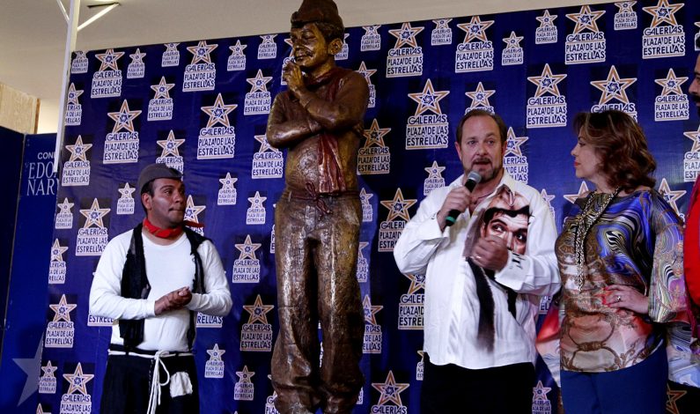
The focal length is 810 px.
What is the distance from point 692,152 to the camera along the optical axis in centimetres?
424

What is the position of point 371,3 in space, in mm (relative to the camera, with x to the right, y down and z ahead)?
(168, -1616, 6477)

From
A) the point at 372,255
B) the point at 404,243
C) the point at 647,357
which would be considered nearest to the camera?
the point at 647,357

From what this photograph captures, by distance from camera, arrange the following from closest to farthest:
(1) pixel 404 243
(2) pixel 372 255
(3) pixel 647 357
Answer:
(3) pixel 647 357
(1) pixel 404 243
(2) pixel 372 255

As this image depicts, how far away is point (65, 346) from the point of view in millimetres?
5117

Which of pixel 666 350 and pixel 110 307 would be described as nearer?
pixel 666 350

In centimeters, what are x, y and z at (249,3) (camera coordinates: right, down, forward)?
(-81, -164, 657)

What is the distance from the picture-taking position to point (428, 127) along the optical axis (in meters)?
4.67

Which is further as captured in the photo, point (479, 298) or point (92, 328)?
point (92, 328)

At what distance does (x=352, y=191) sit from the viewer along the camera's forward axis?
3.81 m

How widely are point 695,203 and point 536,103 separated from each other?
7.57 feet

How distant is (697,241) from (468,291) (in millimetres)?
1125

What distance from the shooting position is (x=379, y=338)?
14.9 ft

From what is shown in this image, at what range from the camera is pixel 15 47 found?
765cm

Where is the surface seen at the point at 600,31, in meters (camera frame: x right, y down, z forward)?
(1.38, -0.97, 4.49)

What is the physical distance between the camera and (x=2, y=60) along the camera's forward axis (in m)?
7.98

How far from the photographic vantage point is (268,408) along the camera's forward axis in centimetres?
465

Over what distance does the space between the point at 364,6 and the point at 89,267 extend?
2.99 metres

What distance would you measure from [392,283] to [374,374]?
1.69 ft

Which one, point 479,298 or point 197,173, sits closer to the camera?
point 479,298

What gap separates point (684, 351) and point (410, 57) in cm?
253

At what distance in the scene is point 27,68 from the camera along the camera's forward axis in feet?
26.9

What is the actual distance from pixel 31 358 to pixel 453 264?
442 centimetres
